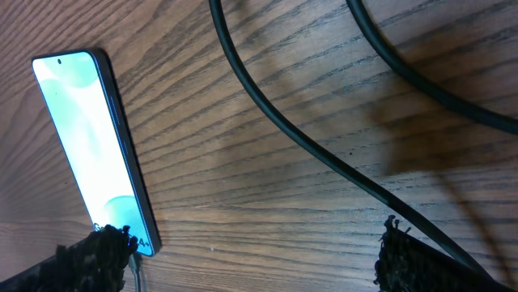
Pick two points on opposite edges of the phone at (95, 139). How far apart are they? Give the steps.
Real span ≈ 13.0 cm
Endpoints: (66, 52), (124, 224)
Span in pixels = √((124 − 66)² + (224 − 52)²) = 182 px
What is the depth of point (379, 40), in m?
0.098
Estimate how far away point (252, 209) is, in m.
0.157
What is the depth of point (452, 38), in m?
0.090
